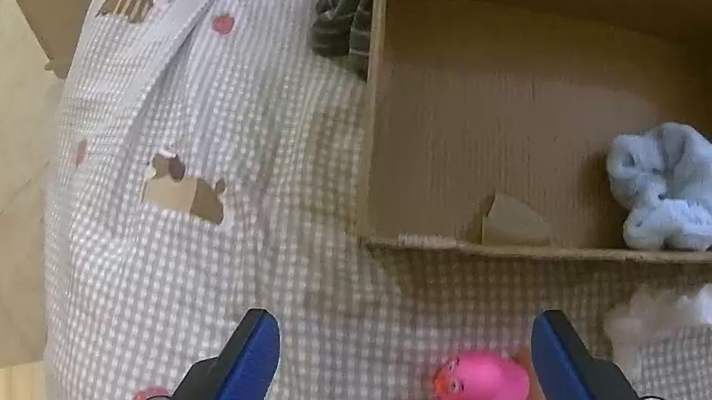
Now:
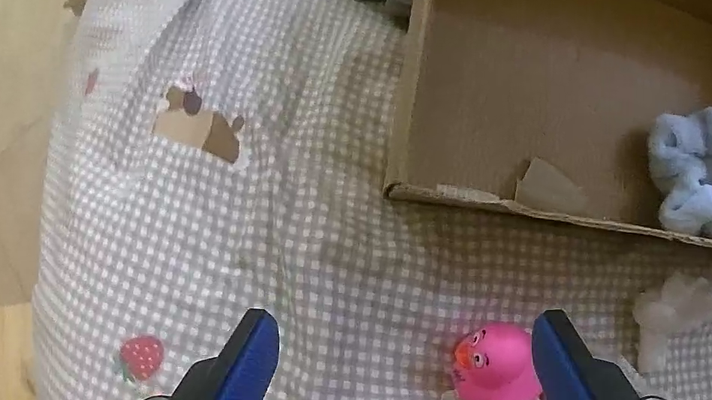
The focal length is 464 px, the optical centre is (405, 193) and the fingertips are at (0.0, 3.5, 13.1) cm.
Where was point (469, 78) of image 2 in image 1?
[430, 124]
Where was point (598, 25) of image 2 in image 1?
[551, 57]
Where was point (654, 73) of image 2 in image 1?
[610, 95]
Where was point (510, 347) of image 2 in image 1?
[484, 373]
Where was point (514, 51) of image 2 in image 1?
[472, 93]
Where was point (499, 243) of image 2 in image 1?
[469, 277]
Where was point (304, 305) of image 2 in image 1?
[294, 350]
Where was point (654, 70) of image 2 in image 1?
[610, 92]
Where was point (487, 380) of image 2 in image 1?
out of view
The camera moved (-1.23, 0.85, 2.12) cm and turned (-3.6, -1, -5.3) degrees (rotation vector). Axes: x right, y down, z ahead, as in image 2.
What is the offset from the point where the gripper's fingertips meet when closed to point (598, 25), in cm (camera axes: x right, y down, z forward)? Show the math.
Same point in image 1: (551, 57)
Lens distortion: too large to triangulate
Depth ≈ 28.5 cm
Right of the camera ≈ 13.3 cm
Down from the camera ≈ -11.6 cm
From the fingertips = (right, down, depth) − fingertips = (13.3, -11.6, 28.5) − (0.0, 3.5, 13.1) = (13.3, -15.1, 15.4) cm
Between the fingers? no
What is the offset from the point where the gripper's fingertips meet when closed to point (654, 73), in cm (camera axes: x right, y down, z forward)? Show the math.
Same point in image 1: (610, 95)
Lens distortion: too large to triangulate
Depth ≈ 28.6 cm
Right of the camera ≈ 17.7 cm
Down from the camera ≈ -8.5 cm
From the fingertips = (right, down, depth) − fingertips = (17.7, -8.5, 28.6) − (0.0, 3.5, 13.1) = (17.7, -12.0, 15.5) cm
Between the fingers? no
